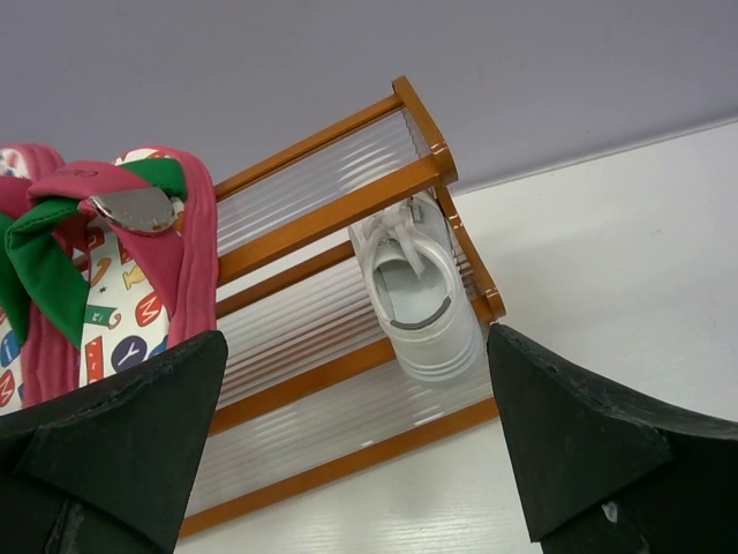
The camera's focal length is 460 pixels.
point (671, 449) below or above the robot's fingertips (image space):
below
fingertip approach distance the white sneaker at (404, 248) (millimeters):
162
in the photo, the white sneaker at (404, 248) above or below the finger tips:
above
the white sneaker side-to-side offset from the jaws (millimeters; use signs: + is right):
31
